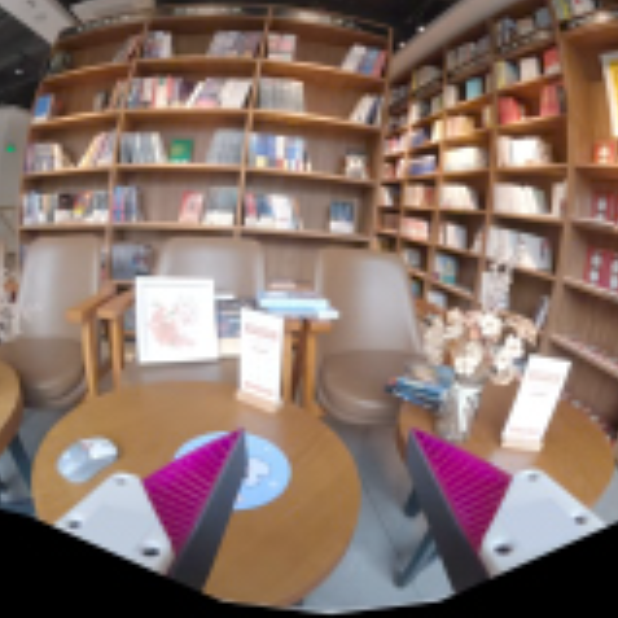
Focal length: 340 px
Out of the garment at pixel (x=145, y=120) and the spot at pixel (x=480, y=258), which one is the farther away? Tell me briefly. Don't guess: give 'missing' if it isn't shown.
missing
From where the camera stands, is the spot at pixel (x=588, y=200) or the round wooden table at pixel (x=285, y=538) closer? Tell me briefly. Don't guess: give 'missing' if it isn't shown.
Pretty sure it's the round wooden table at pixel (x=285, y=538).
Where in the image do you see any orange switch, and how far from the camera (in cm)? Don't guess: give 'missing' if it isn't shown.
missing
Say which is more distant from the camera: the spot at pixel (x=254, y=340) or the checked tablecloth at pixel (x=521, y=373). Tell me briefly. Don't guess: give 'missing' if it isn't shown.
missing
